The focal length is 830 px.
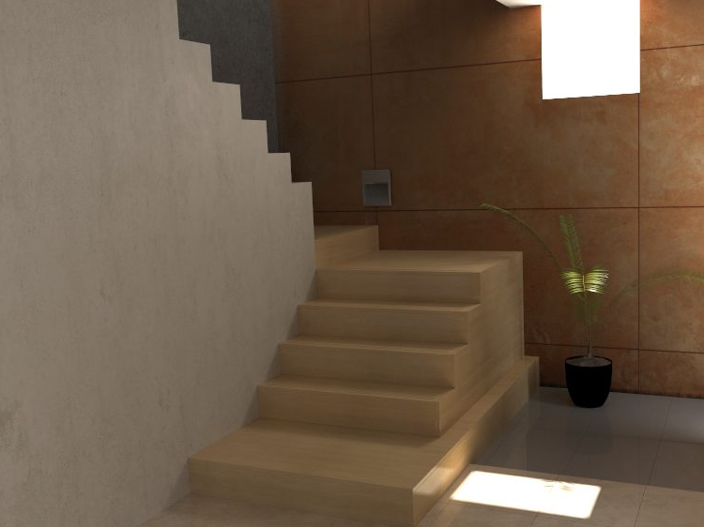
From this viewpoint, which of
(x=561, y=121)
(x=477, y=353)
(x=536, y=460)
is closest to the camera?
(x=536, y=460)

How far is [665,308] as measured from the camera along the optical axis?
527 centimetres

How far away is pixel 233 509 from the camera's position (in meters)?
3.81

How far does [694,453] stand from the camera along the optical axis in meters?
4.34

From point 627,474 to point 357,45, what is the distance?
343 centimetres

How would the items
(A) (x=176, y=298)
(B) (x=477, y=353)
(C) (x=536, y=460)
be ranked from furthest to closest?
1. (B) (x=477, y=353)
2. (C) (x=536, y=460)
3. (A) (x=176, y=298)

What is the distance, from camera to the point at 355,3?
232 inches

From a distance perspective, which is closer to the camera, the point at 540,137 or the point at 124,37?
the point at 124,37

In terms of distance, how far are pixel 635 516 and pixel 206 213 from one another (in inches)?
94.7

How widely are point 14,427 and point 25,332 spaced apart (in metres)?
0.35

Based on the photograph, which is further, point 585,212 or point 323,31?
point 323,31

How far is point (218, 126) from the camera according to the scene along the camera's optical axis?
418 cm

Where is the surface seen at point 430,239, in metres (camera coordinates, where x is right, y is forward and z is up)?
(0.55, 5.88, 0.17)

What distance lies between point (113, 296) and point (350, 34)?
125 inches

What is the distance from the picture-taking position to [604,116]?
17.3ft

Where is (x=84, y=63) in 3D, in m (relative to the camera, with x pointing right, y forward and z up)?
(-1.07, 3.32, 0.80)

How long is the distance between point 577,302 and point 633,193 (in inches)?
31.2

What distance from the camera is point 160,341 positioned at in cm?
379

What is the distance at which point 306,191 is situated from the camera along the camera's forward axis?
5036 mm

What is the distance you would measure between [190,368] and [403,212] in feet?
7.92

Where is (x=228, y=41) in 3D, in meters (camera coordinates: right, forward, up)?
(-0.84, 5.67, 1.52)

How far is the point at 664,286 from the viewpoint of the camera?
207 inches

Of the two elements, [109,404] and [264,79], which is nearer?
[109,404]
